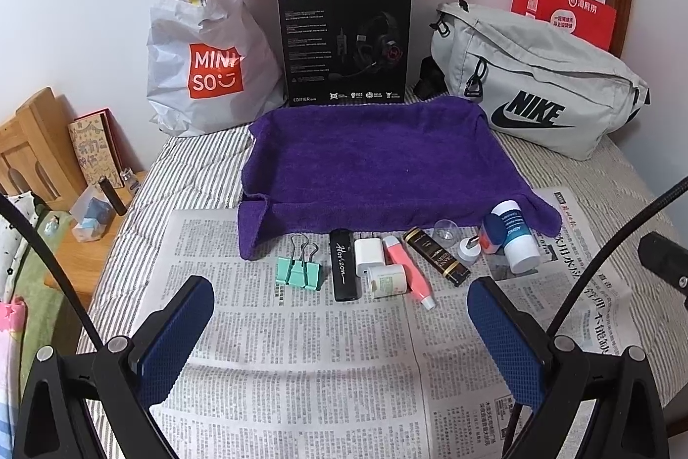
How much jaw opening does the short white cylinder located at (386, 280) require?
Around 3.4 cm across.
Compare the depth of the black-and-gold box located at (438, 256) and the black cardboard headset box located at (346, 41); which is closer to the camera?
the black-and-gold box
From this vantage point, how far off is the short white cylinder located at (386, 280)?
I'd estimate 25.6 cm.
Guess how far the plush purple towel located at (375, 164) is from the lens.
Looks like 40.1 cm.
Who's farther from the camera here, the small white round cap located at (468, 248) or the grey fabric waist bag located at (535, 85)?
The grey fabric waist bag.
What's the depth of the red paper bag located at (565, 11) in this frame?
Roughly 38.1 cm from the viewpoint.
